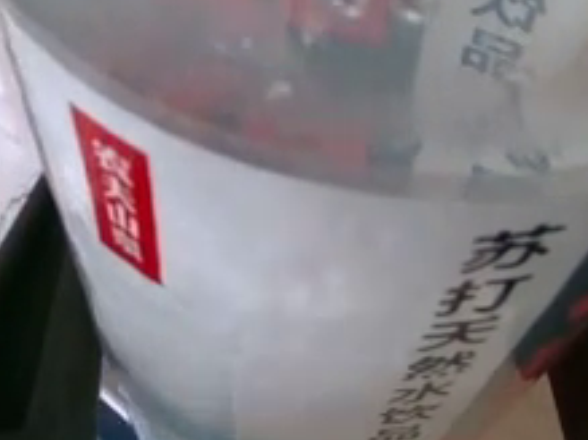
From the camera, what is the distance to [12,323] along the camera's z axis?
0.086m

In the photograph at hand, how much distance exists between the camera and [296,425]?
0.287 feet

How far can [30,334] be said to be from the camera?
86 mm

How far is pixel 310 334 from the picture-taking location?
0.070 m

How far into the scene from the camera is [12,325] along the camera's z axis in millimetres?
86
